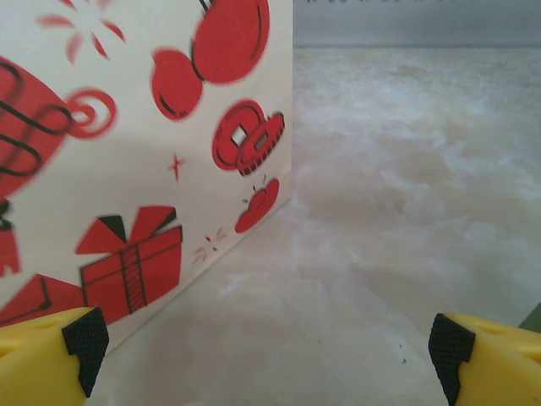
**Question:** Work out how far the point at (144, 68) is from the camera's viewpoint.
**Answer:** ~10.3 cm

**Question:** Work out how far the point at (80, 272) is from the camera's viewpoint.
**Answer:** ~12.5 cm

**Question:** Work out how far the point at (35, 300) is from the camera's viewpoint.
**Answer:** ~11.6 cm

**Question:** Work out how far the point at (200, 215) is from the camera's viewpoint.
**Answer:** ~16.0 cm

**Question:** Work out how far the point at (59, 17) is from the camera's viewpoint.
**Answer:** ~8.1 cm

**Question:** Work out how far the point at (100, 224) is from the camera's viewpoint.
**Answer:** ~12.0 cm

